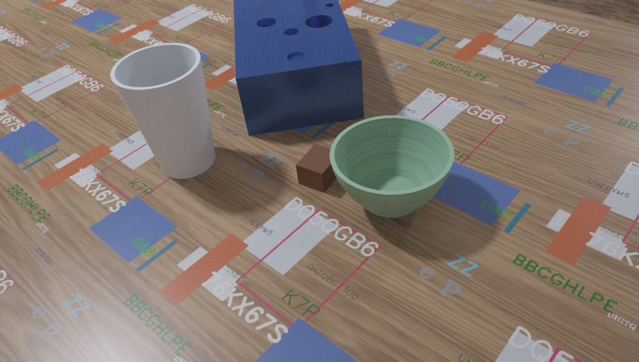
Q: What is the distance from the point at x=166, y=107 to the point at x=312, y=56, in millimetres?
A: 135 millimetres
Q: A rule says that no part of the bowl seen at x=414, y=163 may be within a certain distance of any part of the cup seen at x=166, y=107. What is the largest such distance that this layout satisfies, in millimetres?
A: 108 millimetres
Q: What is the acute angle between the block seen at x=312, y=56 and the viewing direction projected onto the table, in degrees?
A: 3°
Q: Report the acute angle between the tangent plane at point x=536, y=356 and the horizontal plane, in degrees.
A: 0°
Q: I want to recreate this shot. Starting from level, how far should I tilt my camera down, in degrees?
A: 42°
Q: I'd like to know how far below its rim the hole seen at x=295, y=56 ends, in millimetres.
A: 3 millimetres
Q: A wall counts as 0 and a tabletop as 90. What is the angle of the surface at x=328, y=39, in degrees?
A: 90°
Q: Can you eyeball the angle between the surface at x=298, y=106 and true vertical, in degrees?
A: 0°
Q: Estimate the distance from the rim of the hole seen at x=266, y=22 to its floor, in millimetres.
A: 8 millimetres
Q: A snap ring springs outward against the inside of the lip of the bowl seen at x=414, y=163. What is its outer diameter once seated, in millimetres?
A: 80 millimetres
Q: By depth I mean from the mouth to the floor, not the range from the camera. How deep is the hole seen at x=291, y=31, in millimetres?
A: 6 millimetres
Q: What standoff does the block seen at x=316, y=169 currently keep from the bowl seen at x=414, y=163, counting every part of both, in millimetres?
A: 13 millimetres
